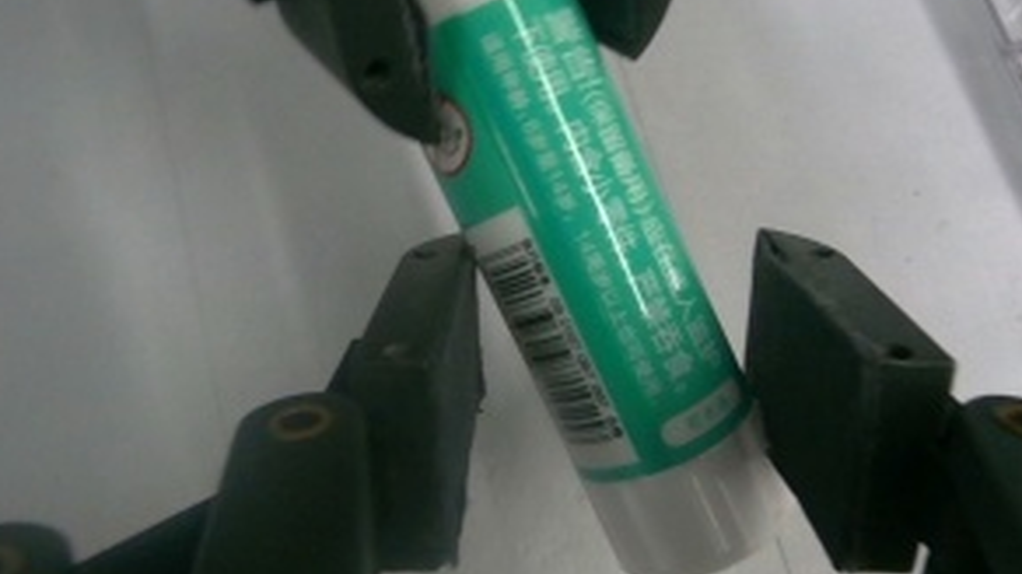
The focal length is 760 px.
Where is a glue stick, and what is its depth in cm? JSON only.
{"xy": [537, 155], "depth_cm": 8.5}
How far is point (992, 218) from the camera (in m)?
0.19
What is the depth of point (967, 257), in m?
0.19
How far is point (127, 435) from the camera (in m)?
0.12
